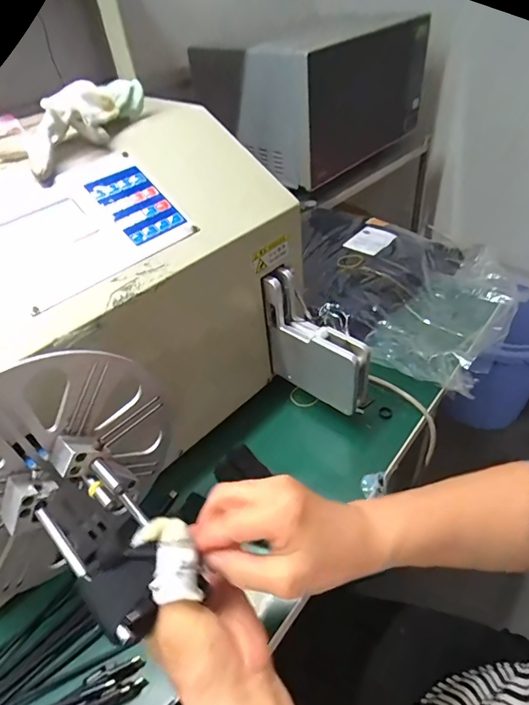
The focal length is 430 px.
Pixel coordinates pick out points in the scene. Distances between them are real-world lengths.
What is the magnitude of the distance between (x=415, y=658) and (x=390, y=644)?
0.105ft

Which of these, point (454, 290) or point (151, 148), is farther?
point (454, 290)

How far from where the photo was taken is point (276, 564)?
10.28 inches

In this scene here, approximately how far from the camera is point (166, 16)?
871 millimetres

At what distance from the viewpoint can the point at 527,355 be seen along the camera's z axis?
1170mm

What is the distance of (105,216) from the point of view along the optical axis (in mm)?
382

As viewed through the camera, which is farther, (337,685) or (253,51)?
(253,51)

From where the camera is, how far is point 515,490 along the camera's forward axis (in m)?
0.337

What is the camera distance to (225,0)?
2.581 feet

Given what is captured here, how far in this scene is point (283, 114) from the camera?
811 millimetres

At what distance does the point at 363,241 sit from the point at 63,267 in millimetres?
520

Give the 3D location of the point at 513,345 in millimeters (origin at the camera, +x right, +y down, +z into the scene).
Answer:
(672, -18, 1156)

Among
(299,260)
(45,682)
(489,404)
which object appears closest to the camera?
(45,682)

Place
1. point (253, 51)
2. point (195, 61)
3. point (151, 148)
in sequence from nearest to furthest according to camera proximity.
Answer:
point (151, 148) < point (253, 51) < point (195, 61)

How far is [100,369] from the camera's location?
32.2cm

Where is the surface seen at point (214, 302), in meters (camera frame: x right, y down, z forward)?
(-0.068, -0.068, 0.580)

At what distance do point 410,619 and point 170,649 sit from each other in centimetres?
42.1

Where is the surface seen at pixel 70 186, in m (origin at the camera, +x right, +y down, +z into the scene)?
(-0.172, -0.147, 0.380)

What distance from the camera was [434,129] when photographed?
1.047 m

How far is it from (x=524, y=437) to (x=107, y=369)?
152.9 cm

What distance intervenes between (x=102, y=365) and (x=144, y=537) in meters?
0.126

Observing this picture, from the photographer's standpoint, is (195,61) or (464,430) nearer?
(195,61)

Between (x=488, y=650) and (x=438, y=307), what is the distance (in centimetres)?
44.5
